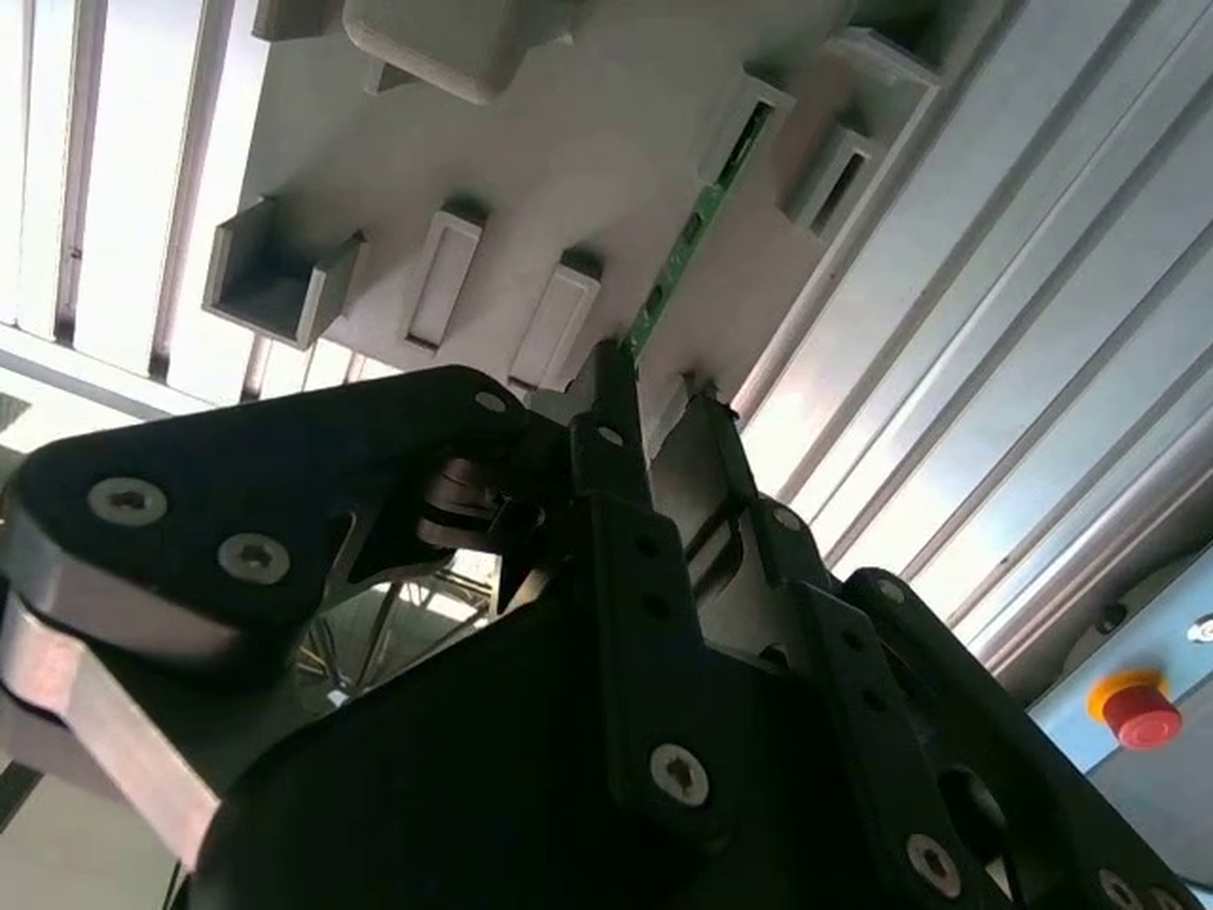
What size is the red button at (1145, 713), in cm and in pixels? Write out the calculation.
True size ~ 2.8 cm
Endpoints: (1119, 740), (1163, 696)
Apparent size = sqrt((1163 - 1119)**2 + (740 - 696)**2) = 62 px
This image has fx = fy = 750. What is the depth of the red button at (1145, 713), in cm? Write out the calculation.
Depth = focal length * true size / apparent size = 750 * 2.8 / 62 = 33.9 cm
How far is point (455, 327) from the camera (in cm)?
29.8
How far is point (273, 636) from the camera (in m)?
0.068
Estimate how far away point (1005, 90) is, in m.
0.256
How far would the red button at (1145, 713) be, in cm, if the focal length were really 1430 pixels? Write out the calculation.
Depth = focal length * true size / apparent size = 1430 * 2.8 / 62 = 64.6 cm
